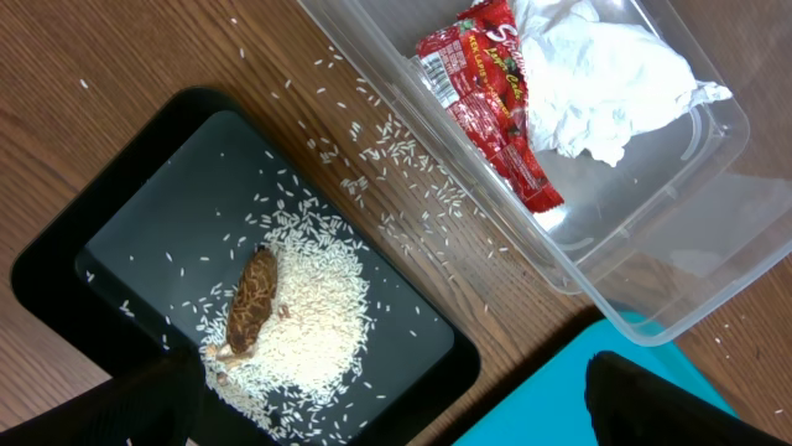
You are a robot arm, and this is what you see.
Given the gripper's current pointing direction, how far ahead of the fingertips is the black tray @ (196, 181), in m? No need to be exact.
0.19 m
Which direction along each gripper axis, and how far, to get the fingertips on the red wrapper, in m? No need to be exact.
0.05 m to the right / 0.06 m up / 0.19 m forward
Find the left/right offset of the black tray relative to the tips of the gripper. [m] No need to be exact.
0.14 m to the left
